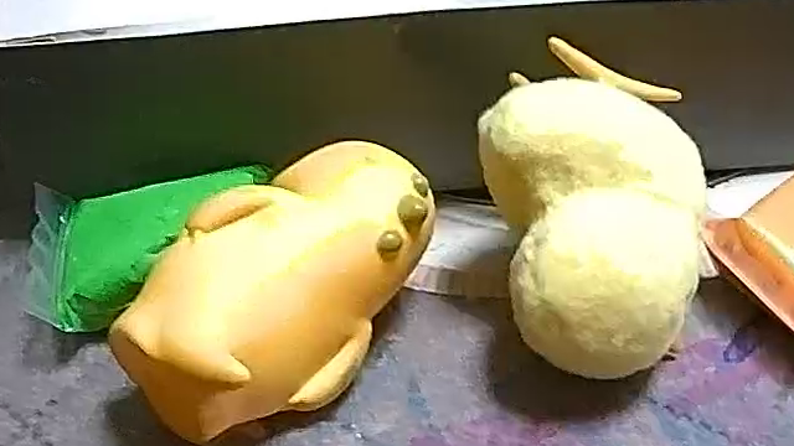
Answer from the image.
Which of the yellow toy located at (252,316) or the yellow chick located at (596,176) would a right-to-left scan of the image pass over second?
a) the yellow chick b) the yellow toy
b) the yellow toy
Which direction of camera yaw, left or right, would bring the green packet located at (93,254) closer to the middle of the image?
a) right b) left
b) left
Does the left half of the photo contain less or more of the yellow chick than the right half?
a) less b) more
a) less
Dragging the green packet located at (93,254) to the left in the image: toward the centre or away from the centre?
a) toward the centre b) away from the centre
b) away from the centre
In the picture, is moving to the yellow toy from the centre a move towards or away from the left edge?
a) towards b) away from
a) towards
